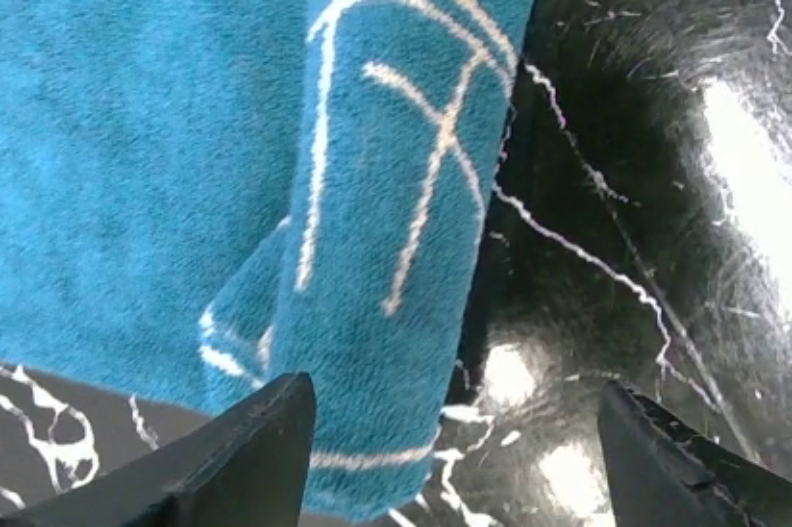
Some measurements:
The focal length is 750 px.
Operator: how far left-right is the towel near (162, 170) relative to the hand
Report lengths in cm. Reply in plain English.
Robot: I need to move sideways to line up with the towel, and the move is 8.3cm to the left.
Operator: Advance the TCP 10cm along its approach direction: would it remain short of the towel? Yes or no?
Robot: No
